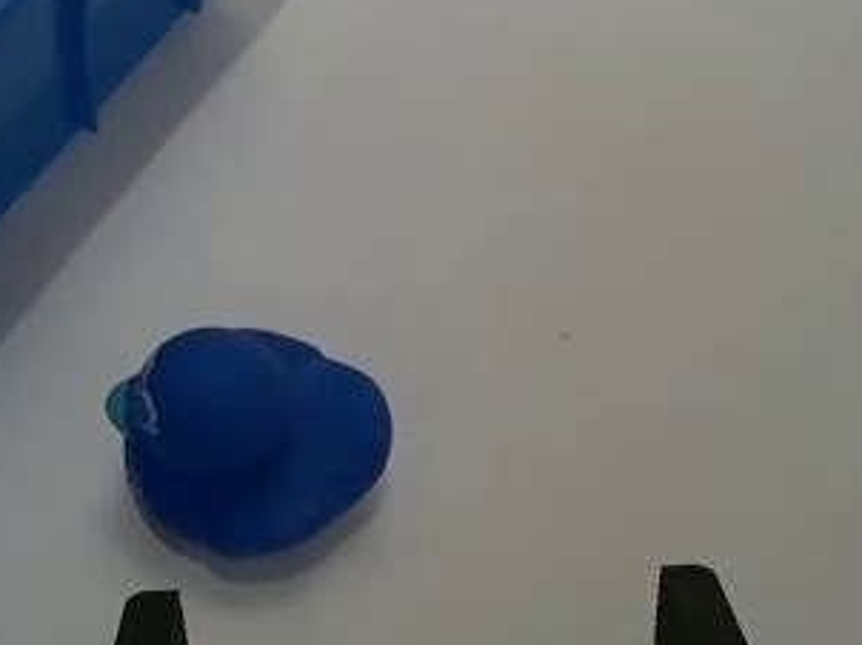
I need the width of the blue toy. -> 5 centimetres.
